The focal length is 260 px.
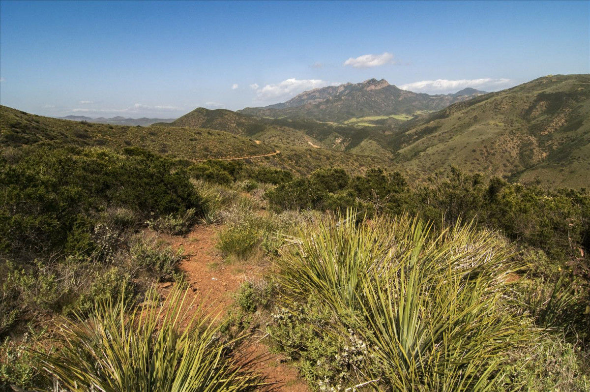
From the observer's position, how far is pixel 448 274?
7.77ft

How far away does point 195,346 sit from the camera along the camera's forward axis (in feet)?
6.07

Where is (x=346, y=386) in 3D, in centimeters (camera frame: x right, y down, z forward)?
(39, 146, 195)

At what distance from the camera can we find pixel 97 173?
5.63m

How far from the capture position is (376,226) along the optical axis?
329 centimetres

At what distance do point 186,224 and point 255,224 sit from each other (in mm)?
1407

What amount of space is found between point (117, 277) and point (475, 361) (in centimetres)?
340

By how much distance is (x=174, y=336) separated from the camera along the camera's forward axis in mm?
1932

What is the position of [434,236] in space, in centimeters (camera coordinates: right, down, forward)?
(214, 62, 391)

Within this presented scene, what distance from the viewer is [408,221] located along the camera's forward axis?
11.6 ft

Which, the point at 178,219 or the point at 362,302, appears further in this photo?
the point at 178,219

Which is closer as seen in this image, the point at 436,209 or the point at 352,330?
the point at 352,330

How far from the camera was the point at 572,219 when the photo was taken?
395 cm

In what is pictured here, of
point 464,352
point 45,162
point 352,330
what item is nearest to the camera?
point 464,352

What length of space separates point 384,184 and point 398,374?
10278 millimetres

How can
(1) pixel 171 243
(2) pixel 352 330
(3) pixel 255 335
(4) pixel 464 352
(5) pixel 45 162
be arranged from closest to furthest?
(4) pixel 464 352
(2) pixel 352 330
(3) pixel 255 335
(1) pixel 171 243
(5) pixel 45 162

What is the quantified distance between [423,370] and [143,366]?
5.84 feet

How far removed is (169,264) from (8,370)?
206 centimetres

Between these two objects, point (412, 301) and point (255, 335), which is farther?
point (255, 335)

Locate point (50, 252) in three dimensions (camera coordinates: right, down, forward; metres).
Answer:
(-3.00, 0.69, 3.14)

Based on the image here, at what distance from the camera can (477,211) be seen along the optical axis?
620 cm

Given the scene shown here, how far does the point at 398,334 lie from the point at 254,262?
8.40ft

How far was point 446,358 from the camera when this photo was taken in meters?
1.69
